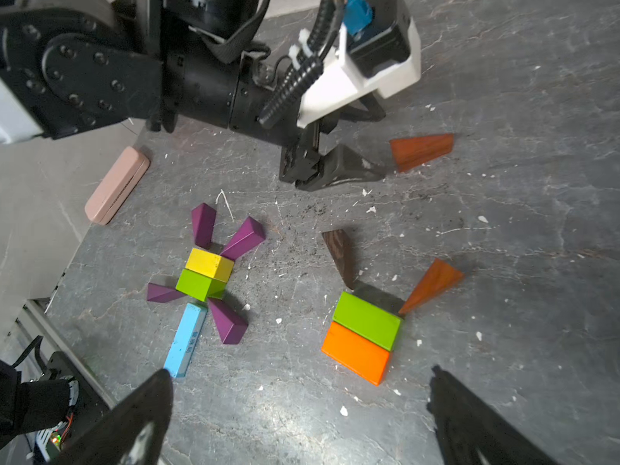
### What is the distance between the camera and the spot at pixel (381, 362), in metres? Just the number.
0.232

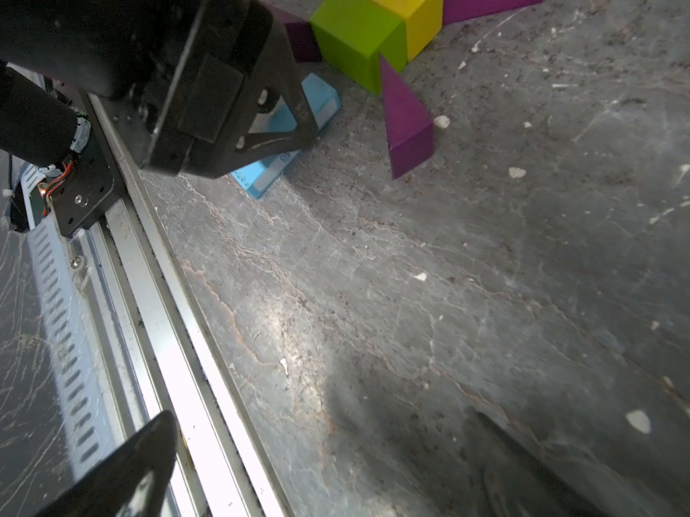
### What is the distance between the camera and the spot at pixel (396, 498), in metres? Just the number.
0.137

